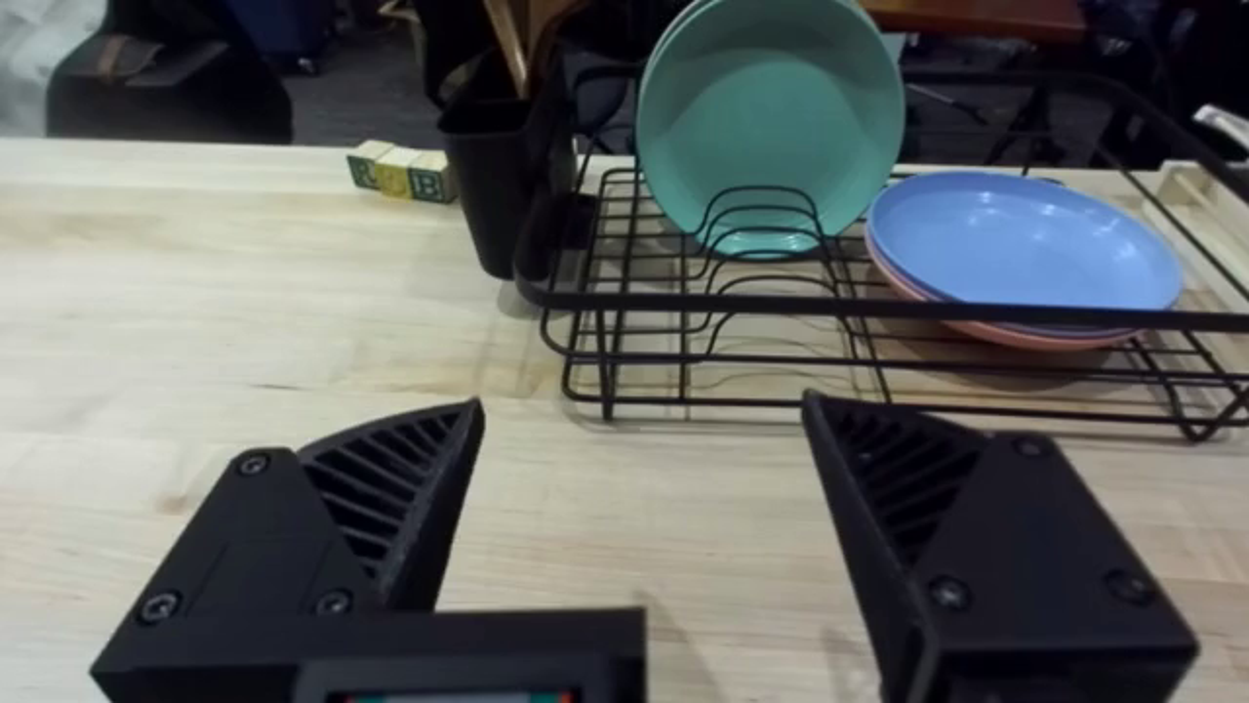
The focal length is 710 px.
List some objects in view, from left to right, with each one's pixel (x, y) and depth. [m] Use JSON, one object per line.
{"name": "small yellow box", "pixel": [362, 161], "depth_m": 0.584}
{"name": "small yellow box", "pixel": [393, 178], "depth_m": 0.579}
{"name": "black utensil holder", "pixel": [504, 151], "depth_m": 0.379}
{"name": "black dish rack", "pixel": [637, 309], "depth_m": 0.320}
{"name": "green plate", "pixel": [752, 114], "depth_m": 0.487}
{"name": "blue plate", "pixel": [968, 237], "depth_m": 0.473}
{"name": "pink plate", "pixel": [982, 330], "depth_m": 0.391}

